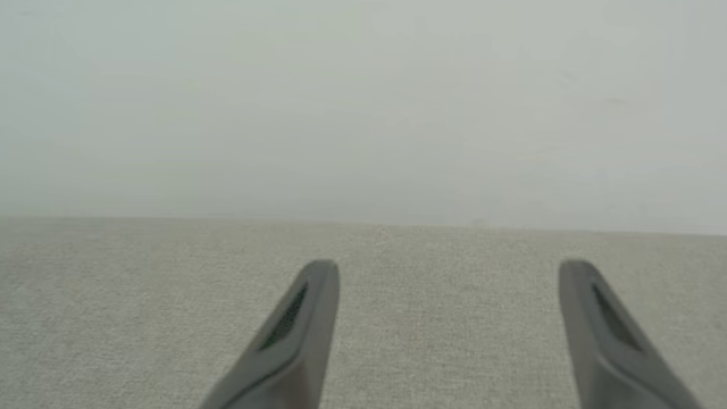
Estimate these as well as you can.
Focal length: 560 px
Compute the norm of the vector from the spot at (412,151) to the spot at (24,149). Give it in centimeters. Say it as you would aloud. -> Forty-nine centimetres
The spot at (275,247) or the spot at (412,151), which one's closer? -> The spot at (275,247)
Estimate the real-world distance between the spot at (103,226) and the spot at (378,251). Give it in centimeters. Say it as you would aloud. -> Twenty-seven centimetres
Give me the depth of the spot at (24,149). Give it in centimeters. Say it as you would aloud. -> Seventy-five centimetres
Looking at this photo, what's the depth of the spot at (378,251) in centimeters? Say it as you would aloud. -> Forty-five centimetres
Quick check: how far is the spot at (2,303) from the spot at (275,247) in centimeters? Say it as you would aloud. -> Nineteen centimetres
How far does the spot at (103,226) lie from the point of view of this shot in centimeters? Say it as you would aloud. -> Fifty-five centimetres
